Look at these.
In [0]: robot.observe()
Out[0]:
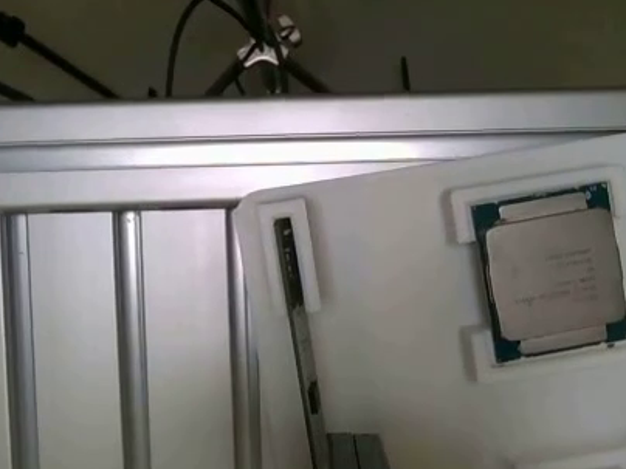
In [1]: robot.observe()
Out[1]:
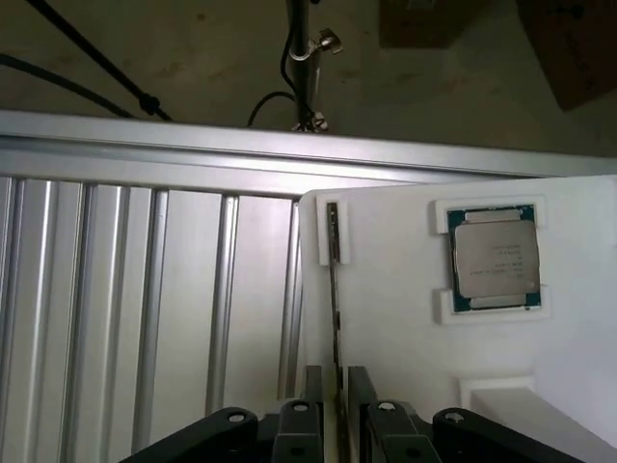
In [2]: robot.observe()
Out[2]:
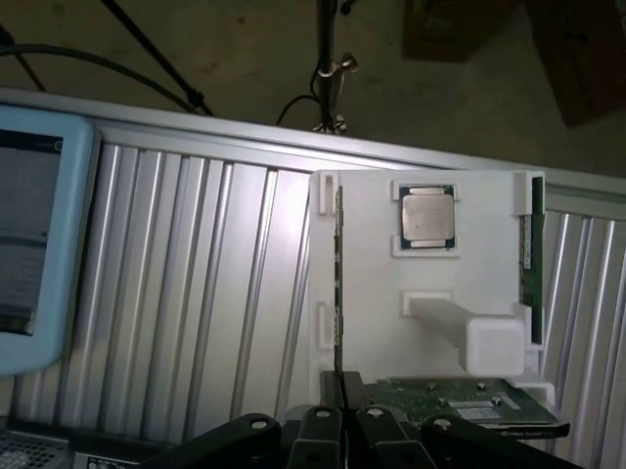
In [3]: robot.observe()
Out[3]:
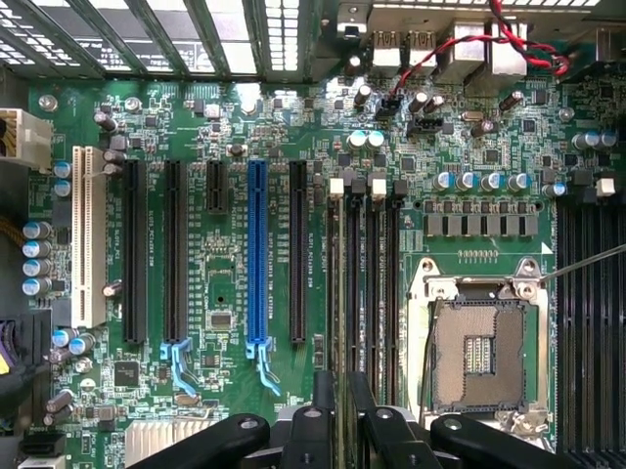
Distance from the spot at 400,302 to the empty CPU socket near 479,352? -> 5 centimetres
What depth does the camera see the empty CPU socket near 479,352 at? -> 20 centimetres
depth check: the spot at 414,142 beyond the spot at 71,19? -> yep
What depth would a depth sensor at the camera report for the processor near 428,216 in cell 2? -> 32 centimetres
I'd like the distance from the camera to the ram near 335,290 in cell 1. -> 19 centimetres
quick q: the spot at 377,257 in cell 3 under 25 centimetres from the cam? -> yep
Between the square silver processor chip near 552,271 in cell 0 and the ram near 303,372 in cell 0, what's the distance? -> 9 centimetres
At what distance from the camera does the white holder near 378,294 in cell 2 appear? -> 33 centimetres
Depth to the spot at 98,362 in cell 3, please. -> 19 centimetres
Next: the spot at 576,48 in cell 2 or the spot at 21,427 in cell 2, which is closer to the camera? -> the spot at 21,427 in cell 2
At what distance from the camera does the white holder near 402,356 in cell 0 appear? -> 21 centimetres
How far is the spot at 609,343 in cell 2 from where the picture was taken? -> 34 centimetres
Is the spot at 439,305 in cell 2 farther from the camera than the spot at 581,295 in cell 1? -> yep
